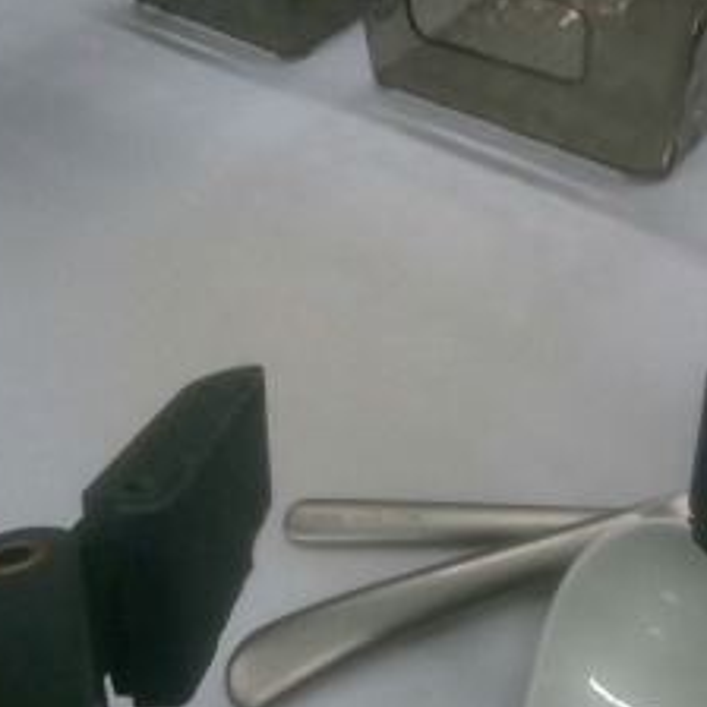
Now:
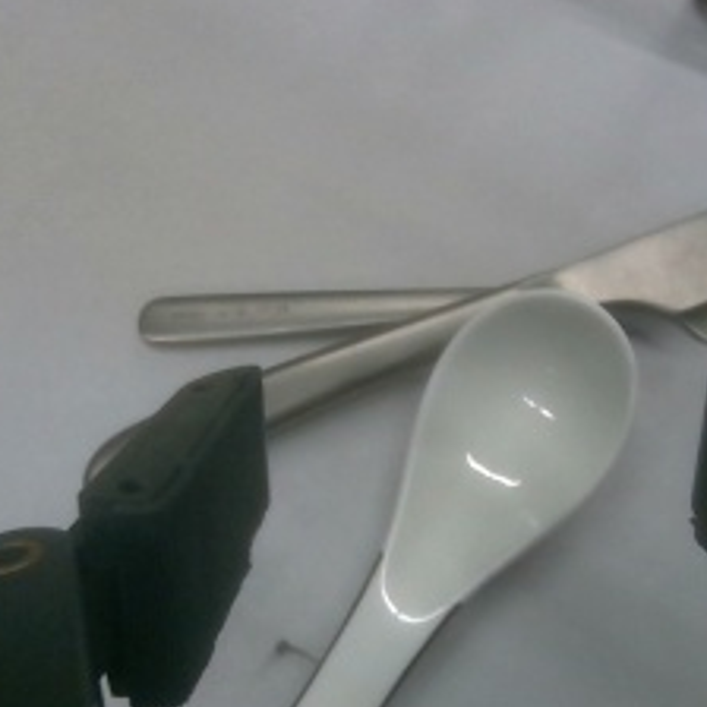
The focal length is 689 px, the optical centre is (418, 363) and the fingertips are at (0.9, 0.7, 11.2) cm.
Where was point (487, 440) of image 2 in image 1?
[610, 665]
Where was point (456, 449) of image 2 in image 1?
[579, 672]
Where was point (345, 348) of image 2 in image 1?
[474, 560]
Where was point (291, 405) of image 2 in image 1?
[422, 613]
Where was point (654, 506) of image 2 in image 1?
out of view
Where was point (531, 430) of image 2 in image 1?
[655, 657]
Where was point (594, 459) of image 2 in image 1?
out of view
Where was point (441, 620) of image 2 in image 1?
out of view
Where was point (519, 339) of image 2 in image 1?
[643, 561]
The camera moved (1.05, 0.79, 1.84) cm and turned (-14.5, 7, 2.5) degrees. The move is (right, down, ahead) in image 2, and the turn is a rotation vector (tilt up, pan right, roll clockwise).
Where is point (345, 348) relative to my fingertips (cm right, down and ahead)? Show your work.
In image 1: (474, 560)
Lens distortion: small
With the camera's turn undone = (474, 560) rotated by (14.5, -7, -2.5) degrees = (393, 379)
Parallax in x = 393 − 345 = 48 px
Pixels from centre = 393 − 418 = -25 px
Depth = (focal length × move right − pixels from centre × move ahead) ÷ parallax = (689 × 1.05 − (-25) × 1.84) ÷ 48 = (723.45 − (-46)) ÷ 48 = 769.45 ÷ 48 = 16.0 cm
Right of the camera = (x − centre x) × depth ÷ focal length = (345 − 418) × 16.0 ÷ 689 = -1.7 cm
Down from the camera = (y − centre y) × depth ÷ focal length = (348 − 363) × 16.0 ÷ 689 = -0.3 cm
Offset = (right, down, depth) − fingertips = (-1.7, -0.3, 16.0) − (0.9, 0.7, 11.2) = (-2.6, -1.0, 4.8) cm
Would the fingertips close on that exact spot? no
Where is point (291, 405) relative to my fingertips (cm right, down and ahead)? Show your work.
In image 1: (422, 613)
Lens distortion: small
With the camera's turn undone = (422, 613) rotated by (14.5, -7, -2.5) degrees = (346, 431)
Parallax in x = 346 − 291 = 55 px
Pixels from centre = 346 − 418 = -72 px
Depth = (focal length × move right − pixels from centre × move ahead) ÷ parallax = (689 × 1.05 − (-72) × 1.84) ÷ 55 = (723.45 − (-132.48)) ÷ 55 = 855.93 ÷ 55 = 15.6 cm
Right of the camera = (x − centre x) × depth ÷ focal length = (291 − 418) × 15.6 ÷ 689 = -2.9 cm
Down from the camera = (y − centre y) × depth ÷ focal length = (405 − 363) × 15.6 ÷ 689 = 1.0 cm
Offset = (right, down, depth) − fingertips = (-2.9, 1.0, 15.6) − (0.9, 0.7, 11.2) = (-3.8, 0.3, 4.4) cm
Would the fingertips close on that exact spot? no
